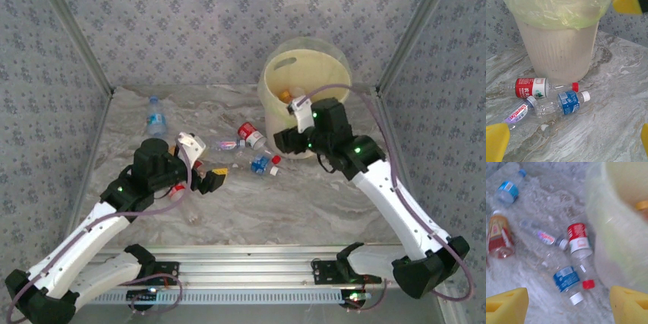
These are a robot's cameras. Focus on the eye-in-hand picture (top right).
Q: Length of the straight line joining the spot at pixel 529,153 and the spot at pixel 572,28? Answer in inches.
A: approx. 12.5 in
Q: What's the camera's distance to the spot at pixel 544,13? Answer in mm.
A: approx. 261 mm
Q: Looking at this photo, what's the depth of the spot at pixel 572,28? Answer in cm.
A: approx. 29.4 cm
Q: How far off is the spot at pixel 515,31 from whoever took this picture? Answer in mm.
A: approx. 624 mm
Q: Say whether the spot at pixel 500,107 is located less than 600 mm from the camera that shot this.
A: yep
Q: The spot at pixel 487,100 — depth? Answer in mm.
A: approx. 441 mm
